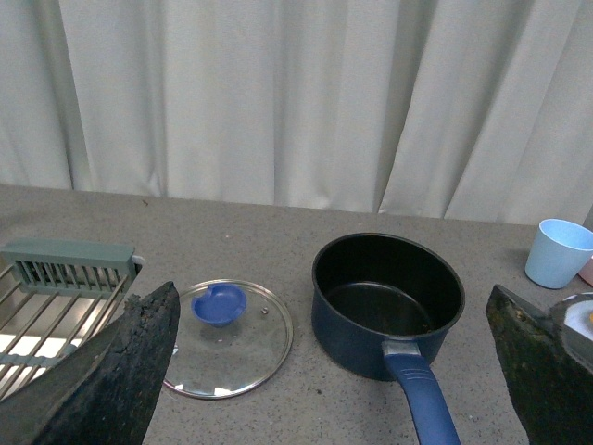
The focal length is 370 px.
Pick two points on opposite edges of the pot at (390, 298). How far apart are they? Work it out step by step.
True span ~ 13.6 cm
Opposite edges: (316, 337), (443, 340)
Apparent span = sqrt((443 - 316)**2 + (340 - 337)**2) = 127 px
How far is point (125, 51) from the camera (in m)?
0.569
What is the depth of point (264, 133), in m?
0.622
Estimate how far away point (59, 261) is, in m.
0.557
